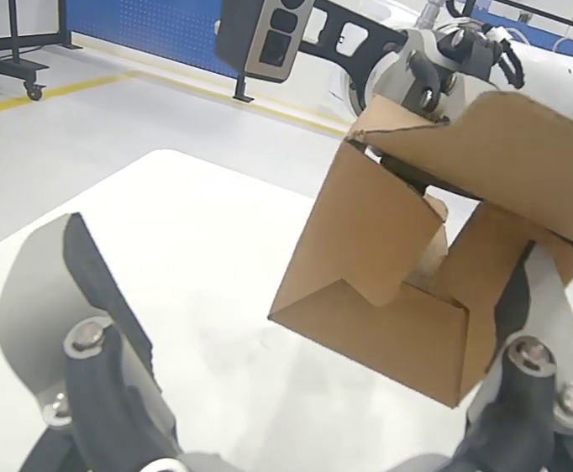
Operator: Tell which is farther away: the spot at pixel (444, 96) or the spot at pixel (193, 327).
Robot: The spot at pixel (193, 327).
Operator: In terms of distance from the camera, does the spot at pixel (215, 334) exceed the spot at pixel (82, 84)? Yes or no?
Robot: No.
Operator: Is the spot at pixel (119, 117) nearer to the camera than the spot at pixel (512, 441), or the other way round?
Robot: The spot at pixel (512, 441).
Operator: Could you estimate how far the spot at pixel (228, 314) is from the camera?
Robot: 42.7 cm.
